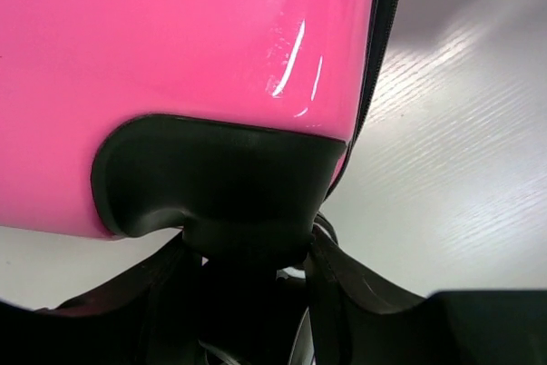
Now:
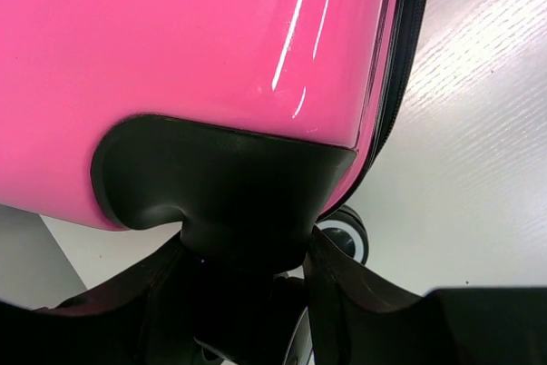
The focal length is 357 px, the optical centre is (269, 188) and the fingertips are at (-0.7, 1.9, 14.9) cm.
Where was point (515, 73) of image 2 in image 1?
[420, 119]
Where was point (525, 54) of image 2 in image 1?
[429, 103]
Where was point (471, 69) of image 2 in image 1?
[385, 111]
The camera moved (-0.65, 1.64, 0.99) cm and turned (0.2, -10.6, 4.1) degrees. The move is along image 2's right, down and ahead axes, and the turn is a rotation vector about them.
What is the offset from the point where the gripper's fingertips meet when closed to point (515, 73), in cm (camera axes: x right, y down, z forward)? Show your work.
In image 1: (420, 119)
Lens distortion: small
Corrected for the turn = (420, 119) rotated by (-0.2, 10.6, -4.1) degrees = (499, 99)
Shift in y = 99 − 73 = 26 px
Pixels from centre = 99 − 188 = -89 px
Depth = (focal length × move down − pixels from centre × move ahead) / shift = (357 × 1.64 − (-89) × 0.99) / 26 = (585.48 − (-88.11)) / 26 = 673.59 / 26 = 25.9 cm
Right of the camera ≈ 18.1 cm
Down from the camera ≈ -8.5 cm
From the fingertips = (right, down, depth) − fingertips = (18.1, -8.5, 25.9) − (-0.7, 1.9, 14.9) = (18.8, -10.4, 11.0) cm
Is that point where the fingertips would close? no
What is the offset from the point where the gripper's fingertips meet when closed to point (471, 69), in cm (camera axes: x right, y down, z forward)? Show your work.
In image 1: (385, 111)
Lens distortion: small
Corrected for the turn = (385, 111) rotated by (-0.2, 10.6, -4.1) degrees = (457, 95)
Shift in y = 95 − 69 = 26 px
Pixels from centre = 95 − 188 = -93 px
Depth = (focal length × move down − pixels from centre × move ahead) / shift = (357 × 1.64 − (-93) × 0.99) / 26 = (585.48 − (-92.07)) / 26 = 677.55 / 26 = 26.1 cm
Right of the camera ≈ 15.0 cm
Down from the camera ≈ -8.8 cm
From the fingertips = (right, down, depth) − fingertips = (15.0, -8.8, 26.1) − (-0.7, 1.9, 14.9) = (15.7, -10.7, 11.2) cm
Is that point where the fingertips would close? no
